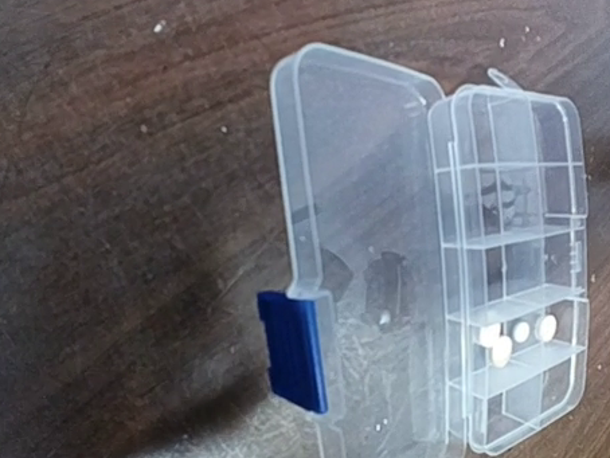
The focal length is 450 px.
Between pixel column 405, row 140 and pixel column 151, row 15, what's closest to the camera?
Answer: pixel column 151, row 15
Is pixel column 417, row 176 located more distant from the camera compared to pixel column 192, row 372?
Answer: yep
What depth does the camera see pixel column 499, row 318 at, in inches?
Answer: 5.4
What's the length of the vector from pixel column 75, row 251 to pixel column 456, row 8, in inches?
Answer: 6.0
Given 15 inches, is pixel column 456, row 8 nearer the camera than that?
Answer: yep
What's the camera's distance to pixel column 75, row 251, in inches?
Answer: 4.0
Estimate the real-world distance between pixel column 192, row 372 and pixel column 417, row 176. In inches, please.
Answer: 3.4
